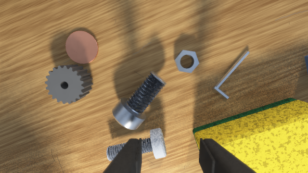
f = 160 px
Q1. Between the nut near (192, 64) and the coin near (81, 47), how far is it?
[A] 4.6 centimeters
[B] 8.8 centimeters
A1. B

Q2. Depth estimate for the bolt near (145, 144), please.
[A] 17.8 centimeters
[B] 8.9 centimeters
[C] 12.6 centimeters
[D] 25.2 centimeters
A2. C

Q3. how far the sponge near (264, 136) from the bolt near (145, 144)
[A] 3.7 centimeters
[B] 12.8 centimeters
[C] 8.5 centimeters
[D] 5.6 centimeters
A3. C

